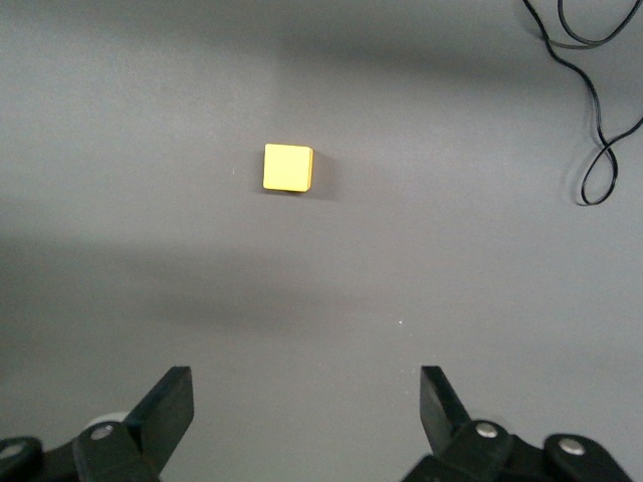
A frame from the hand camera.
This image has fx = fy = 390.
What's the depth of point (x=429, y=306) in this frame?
Depth: 0.510 m.

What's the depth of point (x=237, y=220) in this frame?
Depth: 0.500 m.

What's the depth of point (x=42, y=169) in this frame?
Depth: 0.498 m.

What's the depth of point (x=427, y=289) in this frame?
Depth: 0.506 m.

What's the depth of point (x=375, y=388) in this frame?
Depth: 0.536 m.

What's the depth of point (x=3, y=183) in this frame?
Depth: 0.504 m.

